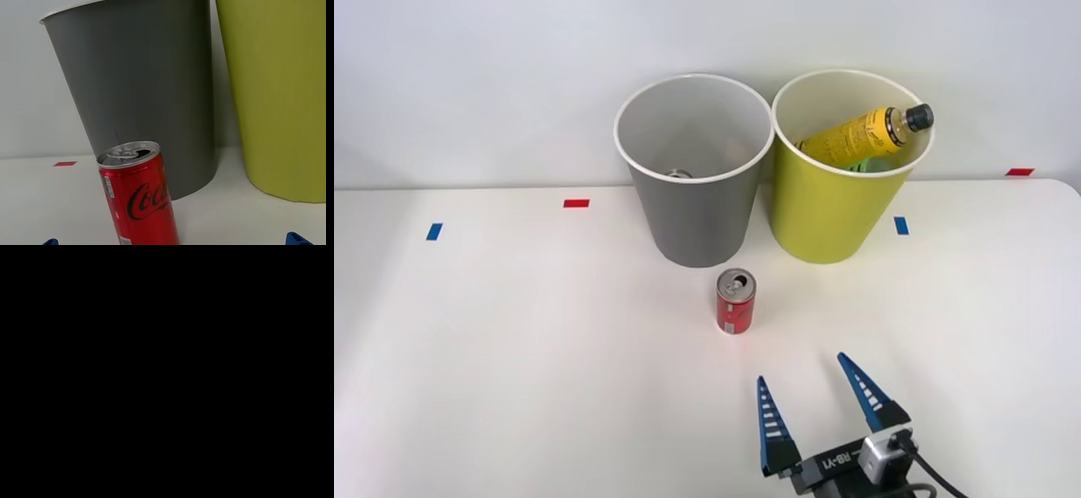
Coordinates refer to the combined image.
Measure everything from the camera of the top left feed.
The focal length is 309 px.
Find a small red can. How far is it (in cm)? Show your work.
Location: (139, 208)
Endpoints: (111, 213), (170, 202)
Apparent size = √((170 − 111)² + (213 − 202)²) = 60 px
Physical size ≈ 4.8 cm
Distance from the camera = focal length × physical size ÷ apparent size = 309 × 4.8 ÷ 60 = 24.7 cm
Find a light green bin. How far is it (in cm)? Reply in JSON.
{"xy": [299, 68], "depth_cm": 26.6}
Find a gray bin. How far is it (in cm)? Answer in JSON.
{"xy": [139, 76], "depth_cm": 31.2}
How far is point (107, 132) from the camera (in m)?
0.351
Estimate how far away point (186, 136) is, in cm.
35.8
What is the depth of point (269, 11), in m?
0.255
